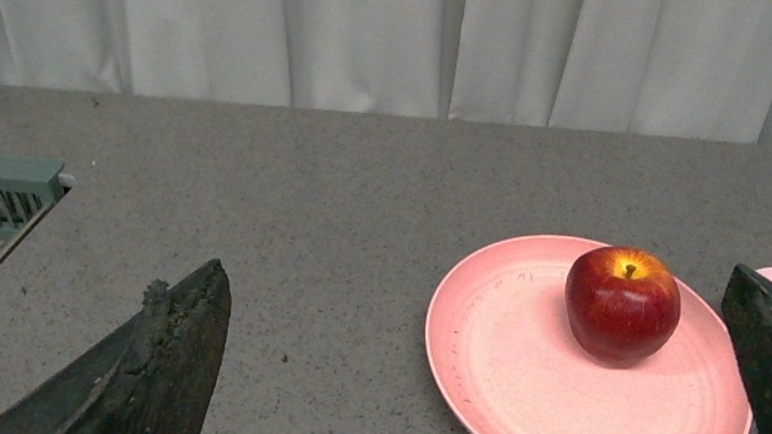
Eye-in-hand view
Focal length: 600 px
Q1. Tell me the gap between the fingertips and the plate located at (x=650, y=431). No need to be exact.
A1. Roughly 36 cm

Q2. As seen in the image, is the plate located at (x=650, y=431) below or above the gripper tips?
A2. Below

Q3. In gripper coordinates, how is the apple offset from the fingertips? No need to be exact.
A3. 13 cm to the right, then 21 cm down, then 22 cm forward

